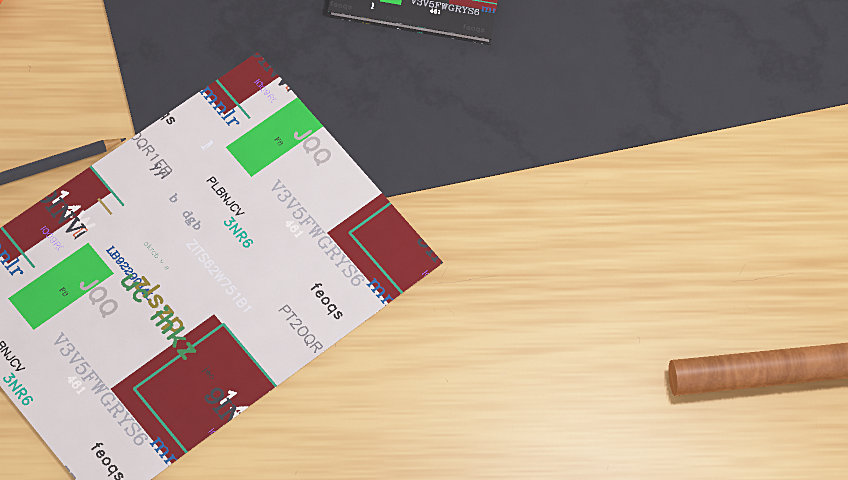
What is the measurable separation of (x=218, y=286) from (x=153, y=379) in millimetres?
82

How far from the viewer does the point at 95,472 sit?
165.8 centimetres

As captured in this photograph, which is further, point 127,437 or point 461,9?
point 461,9

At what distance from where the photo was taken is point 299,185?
1.756 meters

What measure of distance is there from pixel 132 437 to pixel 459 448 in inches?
8.74

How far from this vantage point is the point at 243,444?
1.678 metres

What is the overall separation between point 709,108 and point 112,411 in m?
0.489

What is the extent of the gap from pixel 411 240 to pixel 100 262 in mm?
218

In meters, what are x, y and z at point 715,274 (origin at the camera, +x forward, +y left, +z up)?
(1.760, -0.207, -0.025)

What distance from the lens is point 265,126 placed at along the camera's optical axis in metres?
1.773

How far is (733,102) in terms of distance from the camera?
1.815m

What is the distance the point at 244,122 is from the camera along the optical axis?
1772 millimetres

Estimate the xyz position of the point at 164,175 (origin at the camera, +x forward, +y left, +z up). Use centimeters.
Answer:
(175.0, 18.3, 4.6)

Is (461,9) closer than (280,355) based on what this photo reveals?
No

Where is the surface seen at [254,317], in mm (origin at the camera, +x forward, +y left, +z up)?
(1713, 117, -54)

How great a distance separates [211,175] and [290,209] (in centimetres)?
6.1

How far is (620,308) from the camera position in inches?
68.63

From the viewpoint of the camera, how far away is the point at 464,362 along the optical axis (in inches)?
67.58

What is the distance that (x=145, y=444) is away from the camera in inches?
65.72

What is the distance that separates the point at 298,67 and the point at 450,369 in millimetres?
254
